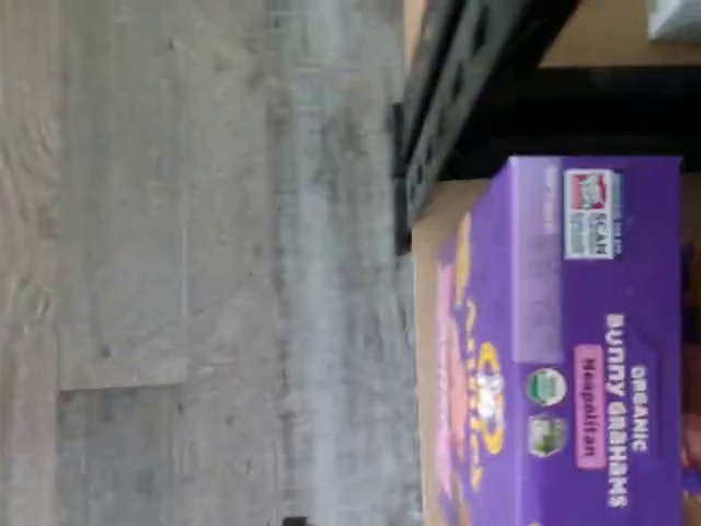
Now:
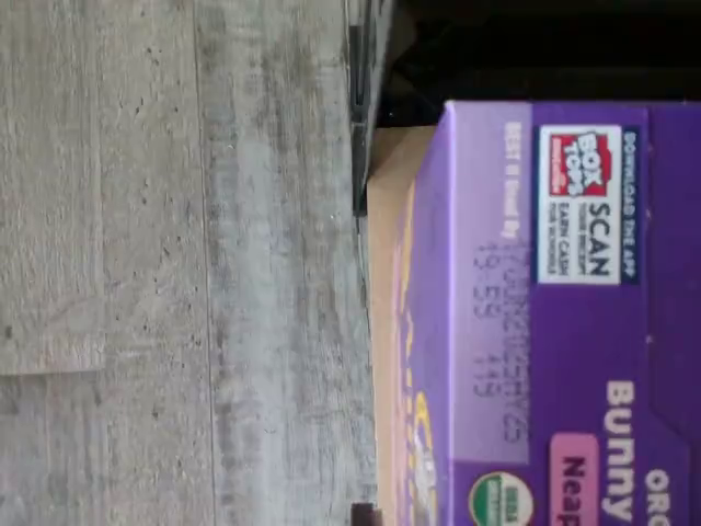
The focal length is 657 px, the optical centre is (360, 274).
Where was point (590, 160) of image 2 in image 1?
[594, 189]
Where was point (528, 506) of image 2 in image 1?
[562, 388]
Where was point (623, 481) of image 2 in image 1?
[618, 372]
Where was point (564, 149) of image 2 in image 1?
[579, 183]
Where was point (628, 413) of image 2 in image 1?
[620, 332]
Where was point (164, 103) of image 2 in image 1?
[240, 164]
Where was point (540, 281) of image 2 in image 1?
[567, 257]
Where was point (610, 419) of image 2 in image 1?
[609, 336]
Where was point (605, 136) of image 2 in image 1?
[602, 175]
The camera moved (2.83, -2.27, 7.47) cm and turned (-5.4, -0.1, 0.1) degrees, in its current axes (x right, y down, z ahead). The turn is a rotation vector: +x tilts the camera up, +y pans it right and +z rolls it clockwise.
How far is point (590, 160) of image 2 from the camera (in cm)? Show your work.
In image 1: (594, 189)
Lens distortion: small
Corrected for the turn = (594, 189) rotated by (5.4, 0.1, -0.1) degrees = (599, 125)
Parallax in y = 125 - 160 = -35 px
Pixels from centre = 125 - 274 = -149 px
Depth = (focal length × move down - pixels from centre × move ahead) / parallax = (657 × (-2.27) - (-149) × 7.47) / (-35) = (-1491.39 - (-1113.03)) / (-35) = -378.36 / (-35) = 10.8 cm
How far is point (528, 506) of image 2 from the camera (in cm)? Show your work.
In image 1: (562, 388)
Lens distortion: small
Corrected for the turn = (562, 388) rotated by (5.4, 0.1, -0.1) degrees = (561, 325)
Parallax in y = 325 - 506 = -181 px
Pixels from centre = 325 - 274 = 51 px
Depth = (focal length × move down - pixels from centre × move ahead) / parallax = (657 × (-2.27) - 51 × 7.47) / (-181) = (-1491.39 - 380.97) / (-181) = -1872.36 / (-181) = 10.3 cm
